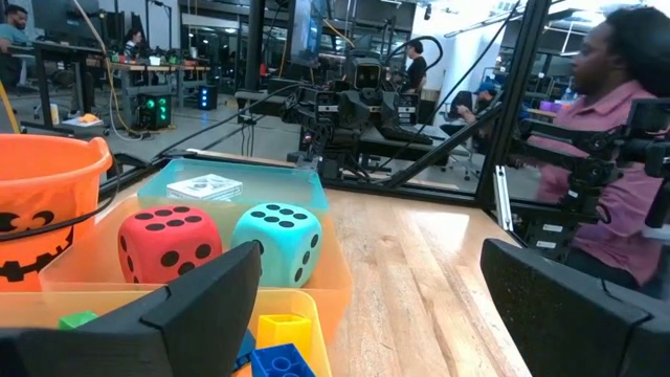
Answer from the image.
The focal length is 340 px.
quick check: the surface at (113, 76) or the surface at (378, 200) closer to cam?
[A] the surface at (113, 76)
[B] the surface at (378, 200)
[B]

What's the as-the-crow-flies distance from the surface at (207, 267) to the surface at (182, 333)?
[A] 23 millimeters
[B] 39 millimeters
[A]

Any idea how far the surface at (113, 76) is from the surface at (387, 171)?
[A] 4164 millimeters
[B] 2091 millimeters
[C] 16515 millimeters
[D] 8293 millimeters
[A]

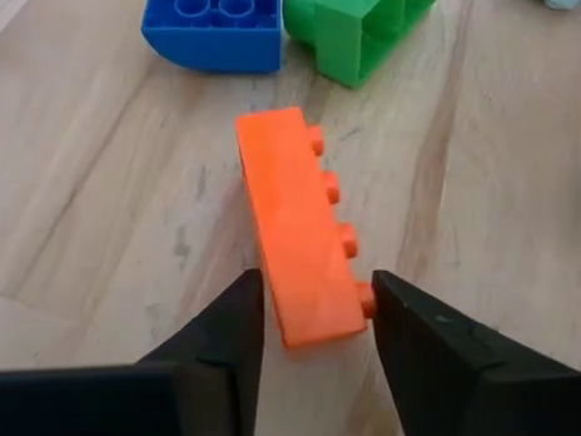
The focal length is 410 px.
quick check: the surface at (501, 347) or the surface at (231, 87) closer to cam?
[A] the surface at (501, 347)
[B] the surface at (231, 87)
[A]

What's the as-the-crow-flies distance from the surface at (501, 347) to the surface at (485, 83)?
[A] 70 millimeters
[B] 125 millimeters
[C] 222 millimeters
[B]

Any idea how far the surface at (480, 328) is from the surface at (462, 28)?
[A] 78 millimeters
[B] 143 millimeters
[B]

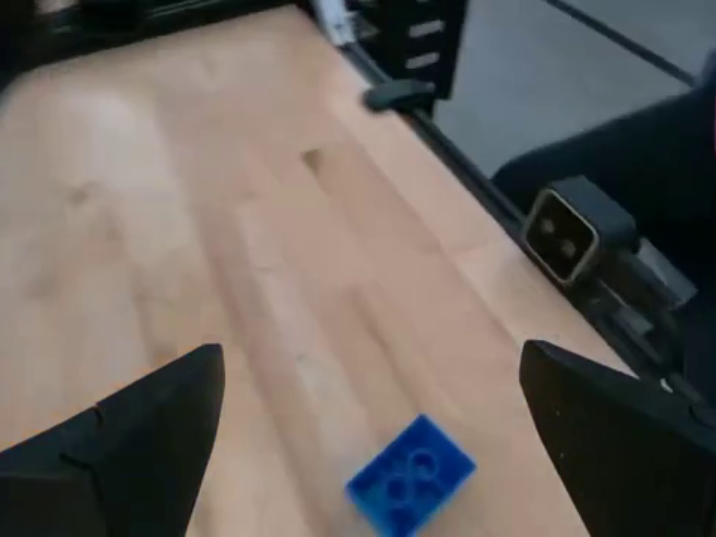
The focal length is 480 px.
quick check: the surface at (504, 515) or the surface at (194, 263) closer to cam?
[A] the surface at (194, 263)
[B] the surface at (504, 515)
[B]

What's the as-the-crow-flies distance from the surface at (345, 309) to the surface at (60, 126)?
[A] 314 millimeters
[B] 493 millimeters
[A]

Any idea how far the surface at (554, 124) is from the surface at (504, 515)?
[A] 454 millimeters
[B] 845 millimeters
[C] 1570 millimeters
[C]

